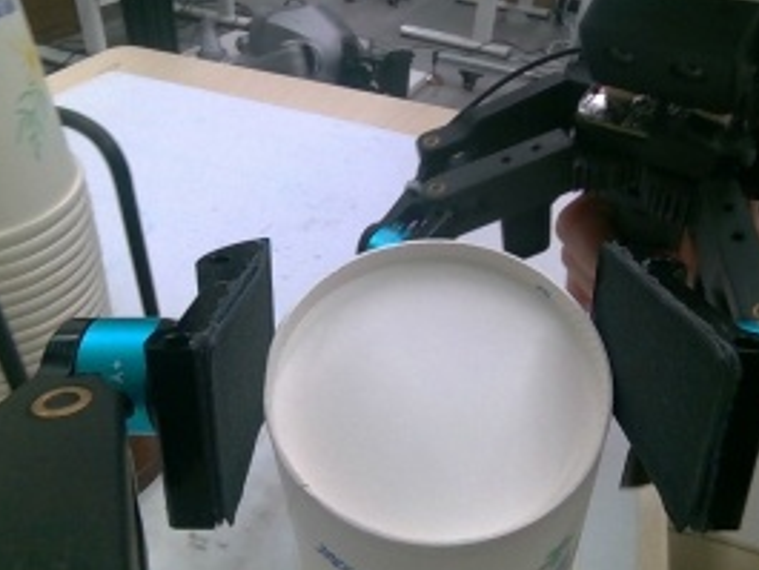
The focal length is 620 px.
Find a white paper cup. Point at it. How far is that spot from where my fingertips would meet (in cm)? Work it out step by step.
Where the fingertips would meet: at (431, 321), depth ≈ 11.4 cm
White paper cup: at (439, 385), depth ≈ 8.4 cm
Ahead = object depth − fingertip depth = 8.4 − 11.4 = -3.0 cm
Right of the fingertips ≈ -0.1 cm
Down from the fingertips ≈ 0.7 cm
Straight-line distance = √(ahead² + right² + down²) = √((-3.0)² + (-0.1)² + 0.7²) = 3.1 cm
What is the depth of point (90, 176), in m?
0.443
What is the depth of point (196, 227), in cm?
40.2
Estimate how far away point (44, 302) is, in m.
0.203
